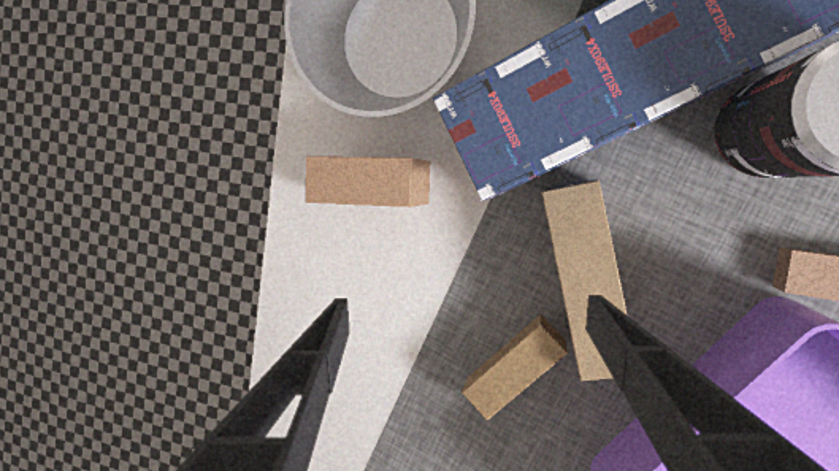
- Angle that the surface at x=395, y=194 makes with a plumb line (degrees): 90 deg
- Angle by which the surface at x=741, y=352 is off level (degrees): 90 deg
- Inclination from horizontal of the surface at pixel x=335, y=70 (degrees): 70 deg
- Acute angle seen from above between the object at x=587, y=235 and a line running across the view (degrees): 78 deg
